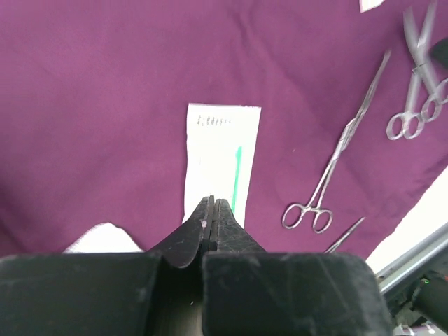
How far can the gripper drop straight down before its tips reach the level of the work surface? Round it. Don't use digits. Eight centimetres.
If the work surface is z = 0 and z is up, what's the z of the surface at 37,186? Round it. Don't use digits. Zero centimetres.
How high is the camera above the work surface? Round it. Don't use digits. Twenty-one centimetres.
